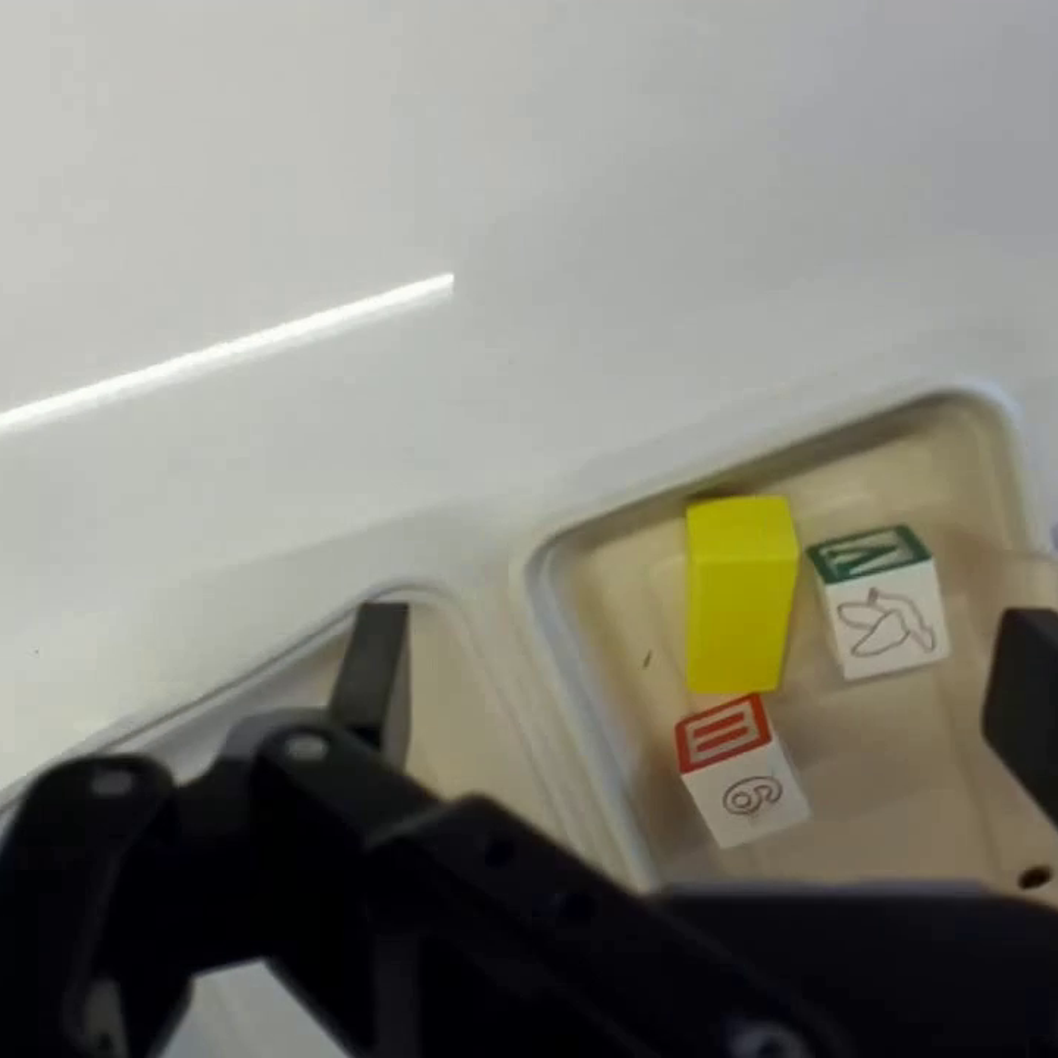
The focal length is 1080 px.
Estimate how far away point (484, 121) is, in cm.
29.2
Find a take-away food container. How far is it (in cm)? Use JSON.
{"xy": [886, 767], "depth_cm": 35.6}
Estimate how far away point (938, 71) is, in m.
0.280
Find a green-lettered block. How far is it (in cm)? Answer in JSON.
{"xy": [882, 610], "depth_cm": 29.9}
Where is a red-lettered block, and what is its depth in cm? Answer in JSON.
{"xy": [744, 773], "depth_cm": 32.4}
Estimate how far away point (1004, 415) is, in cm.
27.9
